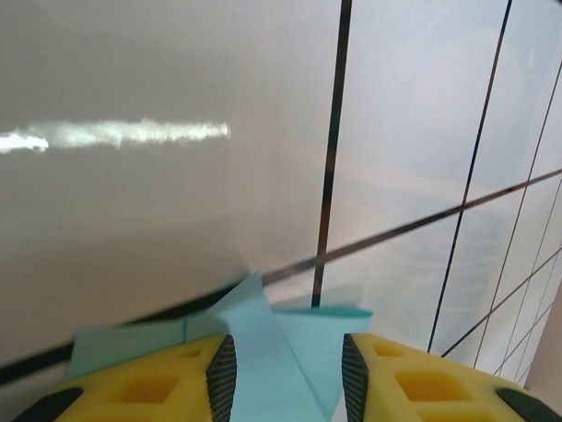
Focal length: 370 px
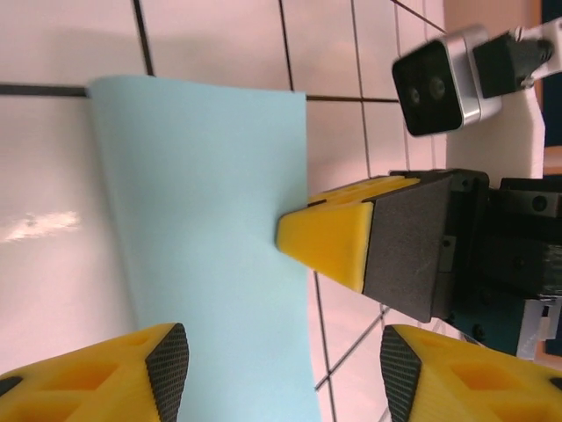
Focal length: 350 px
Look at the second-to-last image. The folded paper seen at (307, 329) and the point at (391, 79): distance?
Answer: 8.0 cm.
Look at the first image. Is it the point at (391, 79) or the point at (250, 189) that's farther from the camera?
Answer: The point at (391, 79).
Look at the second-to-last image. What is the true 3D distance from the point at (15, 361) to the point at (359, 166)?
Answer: 9.3 cm.
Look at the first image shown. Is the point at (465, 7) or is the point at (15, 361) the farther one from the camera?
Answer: The point at (465, 7).
